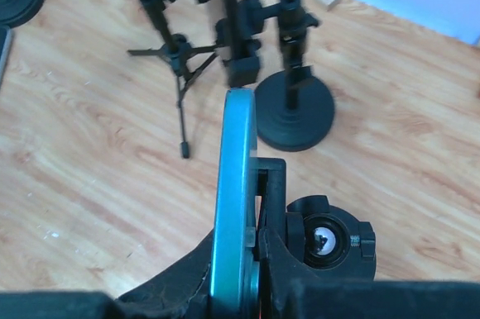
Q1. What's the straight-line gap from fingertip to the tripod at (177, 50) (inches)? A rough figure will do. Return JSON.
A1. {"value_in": 13}

